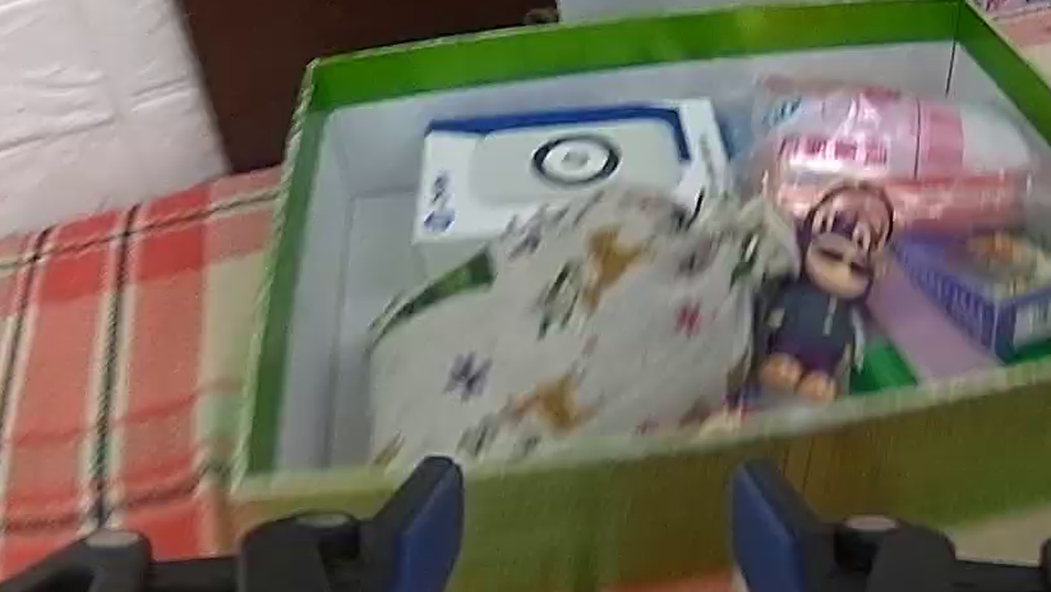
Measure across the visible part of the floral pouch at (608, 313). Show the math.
True size ≈ 12.0 cm
Opposite edges: (369, 356), (775, 284)
Size in the image = √((775 - 369)² + (356 - 284)²) = 412 px
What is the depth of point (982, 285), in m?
0.284
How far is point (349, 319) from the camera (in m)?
0.342
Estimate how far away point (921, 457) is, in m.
0.228
